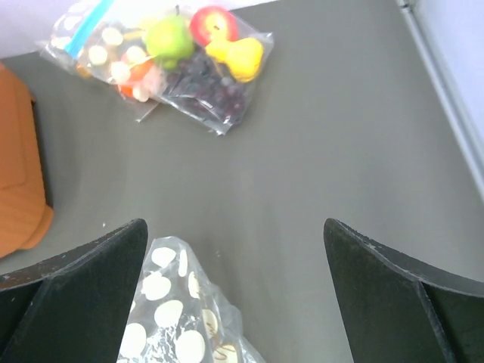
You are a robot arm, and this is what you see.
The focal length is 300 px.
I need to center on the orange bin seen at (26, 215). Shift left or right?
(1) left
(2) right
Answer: (1) left
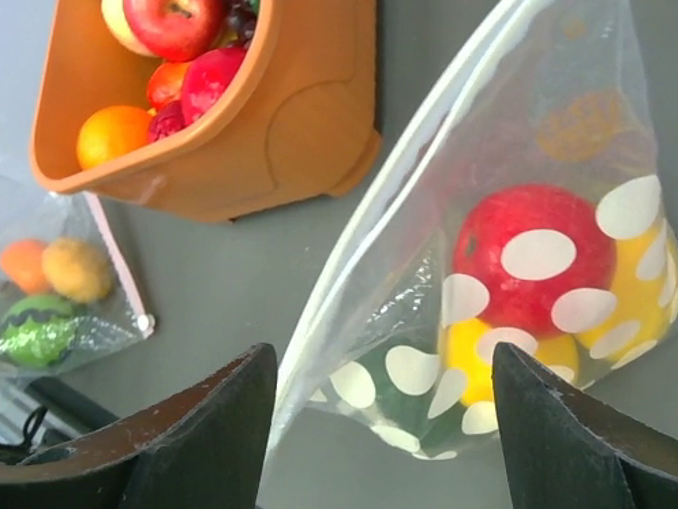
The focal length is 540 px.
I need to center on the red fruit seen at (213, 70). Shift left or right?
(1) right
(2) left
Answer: (2) left
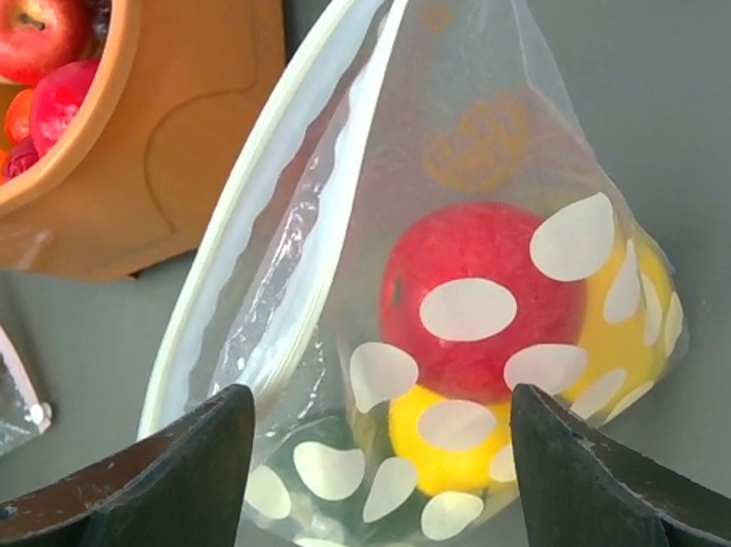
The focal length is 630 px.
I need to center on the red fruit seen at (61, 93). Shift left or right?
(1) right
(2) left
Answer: (2) left
